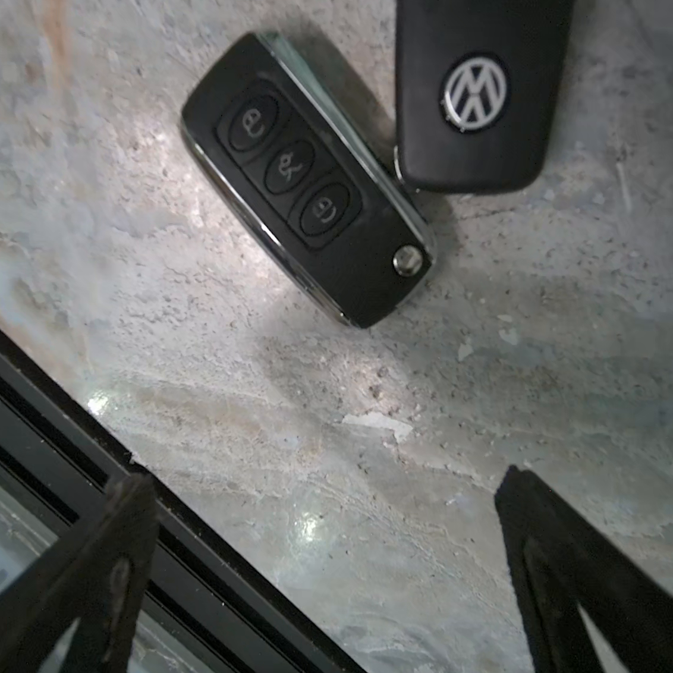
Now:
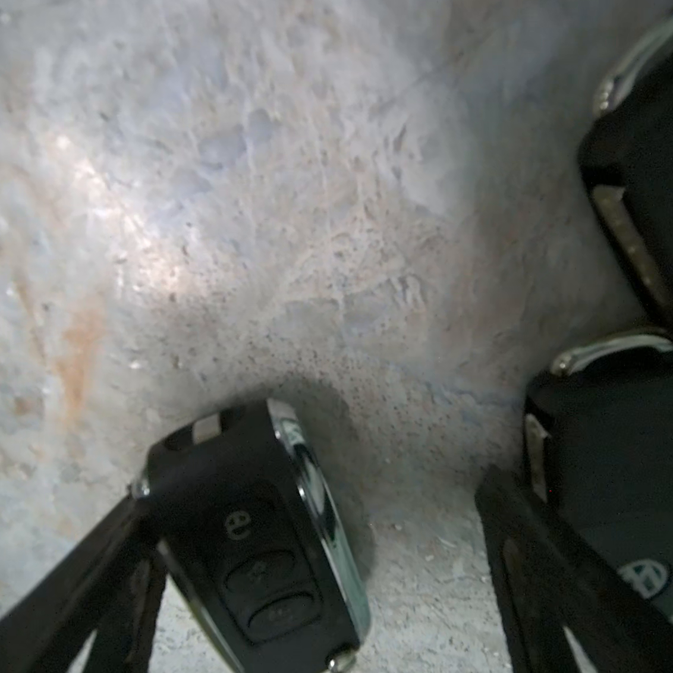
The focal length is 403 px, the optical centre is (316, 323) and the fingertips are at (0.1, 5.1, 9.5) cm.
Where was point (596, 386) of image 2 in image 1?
out of view
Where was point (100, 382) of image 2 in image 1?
[73, 39]
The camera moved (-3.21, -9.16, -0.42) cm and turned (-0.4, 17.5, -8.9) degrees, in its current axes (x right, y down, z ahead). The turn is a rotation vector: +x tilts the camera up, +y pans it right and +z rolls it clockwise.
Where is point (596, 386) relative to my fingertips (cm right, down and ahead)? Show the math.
Match in image 1: out of view, so can't triangulate
Estimated depth ~ 7.7 cm
Right of the camera = (x - centre x) * depth / focal length = (596 - 316) * 7.7 / 403 = 5.3 cm
Down from the camera = (y - centre y) * depth / focal length = (386 - 323) * 7.7 / 403 = 1.2 cm
From the fingertips = (right, down, depth) - fingertips = (5.3, 1.2, 7.7) - (0.1, 5.1, 9.5) = (5.2, -3.9, -1.8) cm
Is that point where the fingertips would close? no
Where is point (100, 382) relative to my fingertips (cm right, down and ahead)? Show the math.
Match in image 1: (73, 39)
Lens distortion: small
With the camera's turn undone = (73, 39) rotated by (0.4, -17.5, 8.9) degrees = (-74, -97)
Disparity in y = -97 - 382 = -479 px
Pixels from centre = -97 - 323 = -420 px
Depth = (focal length * move down - pixels from centre * move ahead) / disparity = (403 * (-9.16) - (-420) * (-0.42)) / (-479) = (-3691.48 - 176.4) / (-479) = -3867.88 / (-479) = 8.1 cm
Right of the camera = (x - centre x) * depth / focal length = (100 - 316) * 8.1 / 403 = -4.3 cm
Down from the camera = (y - centre y) * depth / focal length = (382 - 323) * 8.1 / 403 = 1.2 cm
From the fingertips = (right, down, depth) - fingertips = (-4.3, 1.2, 8.1) - (0.1, 5.1, 9.5) = (-4.4, -3.9, -1.4) cm
Is that point where the fingertips would close? no
